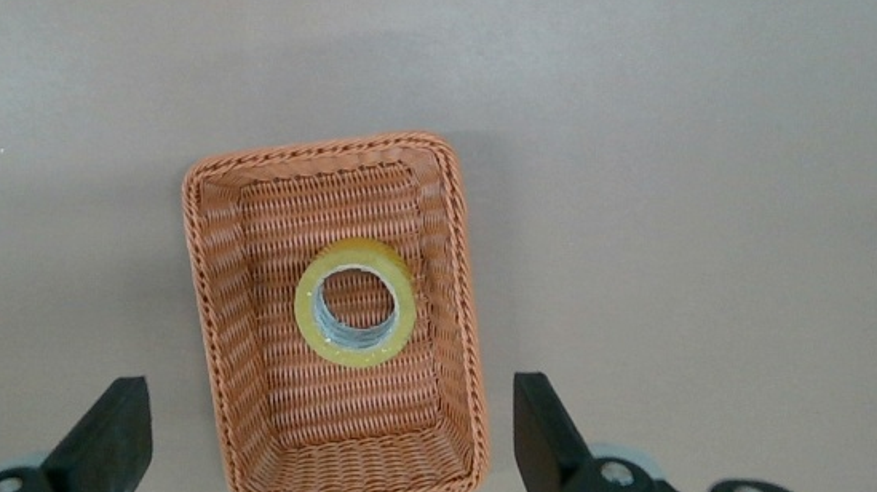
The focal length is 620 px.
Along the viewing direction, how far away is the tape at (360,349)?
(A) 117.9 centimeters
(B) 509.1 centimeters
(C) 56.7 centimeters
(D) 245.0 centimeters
C
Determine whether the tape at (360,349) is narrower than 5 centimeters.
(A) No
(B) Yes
A
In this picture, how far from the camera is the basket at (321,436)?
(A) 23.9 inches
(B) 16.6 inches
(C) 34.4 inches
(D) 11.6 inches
A
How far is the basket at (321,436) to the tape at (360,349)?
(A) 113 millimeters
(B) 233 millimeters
A
